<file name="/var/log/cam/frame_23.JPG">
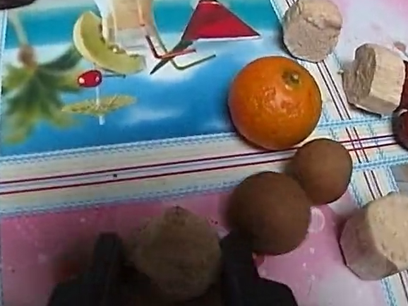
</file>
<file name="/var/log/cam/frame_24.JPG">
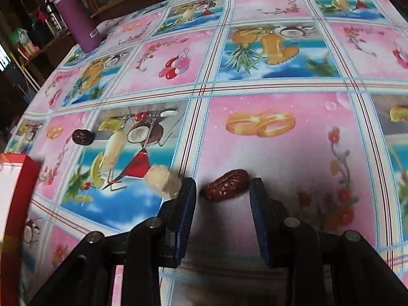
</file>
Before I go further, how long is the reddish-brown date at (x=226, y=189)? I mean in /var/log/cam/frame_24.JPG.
about 3.2 cm

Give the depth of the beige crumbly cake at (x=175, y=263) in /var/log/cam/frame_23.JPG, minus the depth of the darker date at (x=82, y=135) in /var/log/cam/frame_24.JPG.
-7.8 cm

